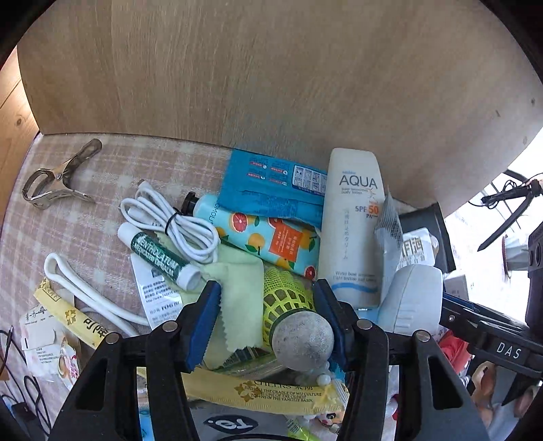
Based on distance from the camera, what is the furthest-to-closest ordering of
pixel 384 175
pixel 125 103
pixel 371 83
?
pixel 384 175, pixel 125 103, pixel 371 83

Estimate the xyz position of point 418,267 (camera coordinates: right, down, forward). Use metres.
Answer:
(0.100, 0.025, 0.110)

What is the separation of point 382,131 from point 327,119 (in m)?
0.044

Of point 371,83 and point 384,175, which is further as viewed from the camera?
point 384,175

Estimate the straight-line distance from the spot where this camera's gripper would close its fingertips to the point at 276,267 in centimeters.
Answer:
1.6

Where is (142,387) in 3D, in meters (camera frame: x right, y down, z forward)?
(-0.091, 0.115, 0.097)

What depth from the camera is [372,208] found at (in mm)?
122

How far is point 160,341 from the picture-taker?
61 millimetres

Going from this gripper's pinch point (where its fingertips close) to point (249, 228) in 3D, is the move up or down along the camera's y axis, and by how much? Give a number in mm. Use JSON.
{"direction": "up", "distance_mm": 35}

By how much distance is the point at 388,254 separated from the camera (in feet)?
0.338

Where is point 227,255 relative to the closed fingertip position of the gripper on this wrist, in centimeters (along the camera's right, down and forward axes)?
(-2.6, -1.7, 0.1)

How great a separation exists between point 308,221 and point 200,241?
76mm

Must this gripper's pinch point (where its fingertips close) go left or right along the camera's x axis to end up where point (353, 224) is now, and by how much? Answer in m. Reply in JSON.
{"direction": "right", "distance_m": 0.052}

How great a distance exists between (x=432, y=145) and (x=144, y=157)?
0.241m

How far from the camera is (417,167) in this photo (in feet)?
0.477

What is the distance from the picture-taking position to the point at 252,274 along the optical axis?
0.117 metres

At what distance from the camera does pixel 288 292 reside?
116 millimetres

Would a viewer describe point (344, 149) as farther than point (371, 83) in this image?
Yes

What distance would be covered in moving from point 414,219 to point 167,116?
9.33 inches

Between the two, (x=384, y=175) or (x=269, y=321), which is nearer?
(x=269, y=321)

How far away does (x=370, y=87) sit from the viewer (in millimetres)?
97

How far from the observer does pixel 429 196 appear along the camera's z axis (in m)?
0.174

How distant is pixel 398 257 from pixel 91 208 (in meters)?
0.227

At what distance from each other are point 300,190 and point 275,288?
0.078m

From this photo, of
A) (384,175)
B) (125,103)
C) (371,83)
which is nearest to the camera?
(371,83)

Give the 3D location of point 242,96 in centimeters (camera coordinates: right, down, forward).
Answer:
(-1.7, -8.8, 11.8)

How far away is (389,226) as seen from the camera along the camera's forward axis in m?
0.104
